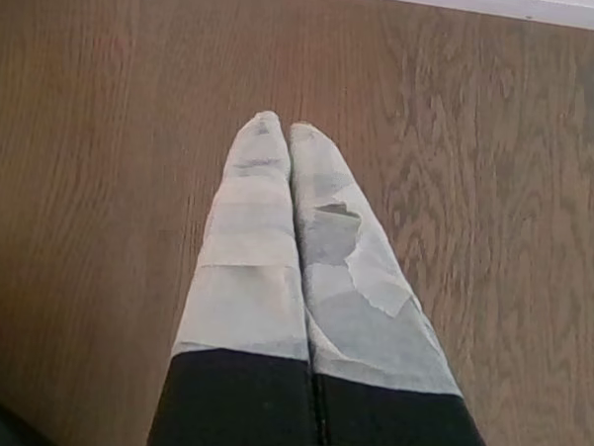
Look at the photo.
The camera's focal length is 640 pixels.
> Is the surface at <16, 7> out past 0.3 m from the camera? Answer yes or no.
yes
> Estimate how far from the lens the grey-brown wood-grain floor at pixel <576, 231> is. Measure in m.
0.654
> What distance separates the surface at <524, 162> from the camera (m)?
0.643
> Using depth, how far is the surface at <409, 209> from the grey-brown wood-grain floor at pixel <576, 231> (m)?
0.167
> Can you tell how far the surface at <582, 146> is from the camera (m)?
0.650
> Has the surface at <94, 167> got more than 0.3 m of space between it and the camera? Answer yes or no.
yes
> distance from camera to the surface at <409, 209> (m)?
0.629
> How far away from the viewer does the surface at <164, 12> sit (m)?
0.585
